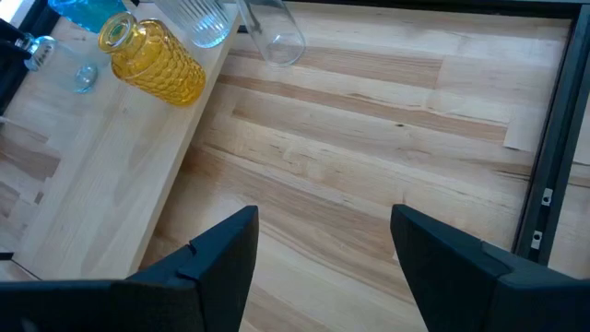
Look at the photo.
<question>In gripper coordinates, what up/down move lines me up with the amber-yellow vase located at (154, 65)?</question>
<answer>4.6 centimetres up</answer>
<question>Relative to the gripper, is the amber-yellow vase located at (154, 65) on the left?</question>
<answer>yes</answer>
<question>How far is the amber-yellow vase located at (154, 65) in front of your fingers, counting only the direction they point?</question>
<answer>21.5 centimetres</answer>
